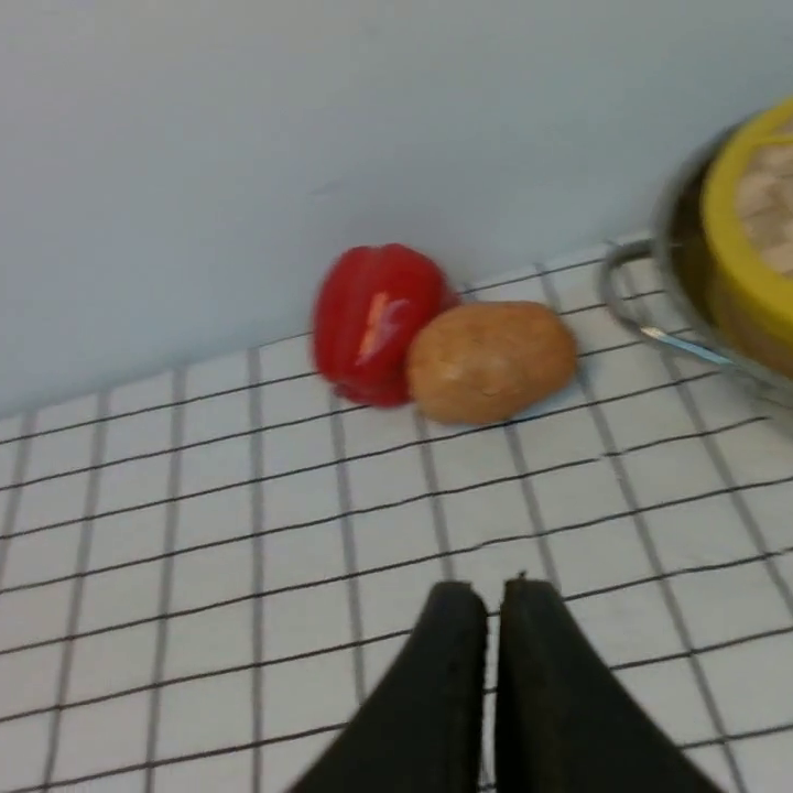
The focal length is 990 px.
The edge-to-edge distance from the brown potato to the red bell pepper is 12 millimeters.
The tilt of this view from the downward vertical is 47°.
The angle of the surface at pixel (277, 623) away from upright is 90°.
